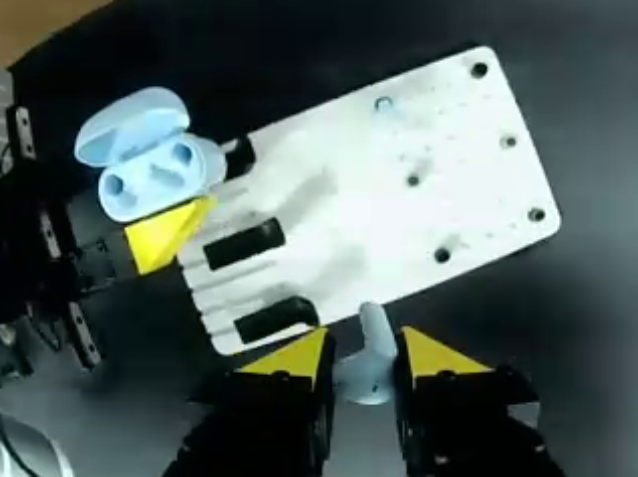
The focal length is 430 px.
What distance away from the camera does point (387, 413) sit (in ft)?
1.111

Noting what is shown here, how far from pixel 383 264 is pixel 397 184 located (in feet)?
0.202

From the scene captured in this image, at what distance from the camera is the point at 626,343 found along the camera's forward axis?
11.85 inches

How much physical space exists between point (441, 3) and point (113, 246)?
0.300 metres

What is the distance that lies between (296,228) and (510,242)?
6.45 inches

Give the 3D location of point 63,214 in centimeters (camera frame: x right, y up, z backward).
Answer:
(-13.7, 0.8, -19.8)

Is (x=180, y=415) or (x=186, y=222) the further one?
(x=180, y=415)

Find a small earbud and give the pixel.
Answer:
(367, 361)

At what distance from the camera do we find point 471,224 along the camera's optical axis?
306 millimetres

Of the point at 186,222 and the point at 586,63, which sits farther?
the point at 586,63

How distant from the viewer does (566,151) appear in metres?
0.295

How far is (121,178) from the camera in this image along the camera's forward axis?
0.154 meters

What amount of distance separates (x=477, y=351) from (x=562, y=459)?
0.160m

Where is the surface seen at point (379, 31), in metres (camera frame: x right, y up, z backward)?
(0.045, 0.165, -0.310)

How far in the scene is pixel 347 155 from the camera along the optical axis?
0.315 metres

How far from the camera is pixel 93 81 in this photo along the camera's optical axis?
35.2cm

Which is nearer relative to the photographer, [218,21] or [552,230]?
[552,230]

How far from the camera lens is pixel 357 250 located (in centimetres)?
32.1
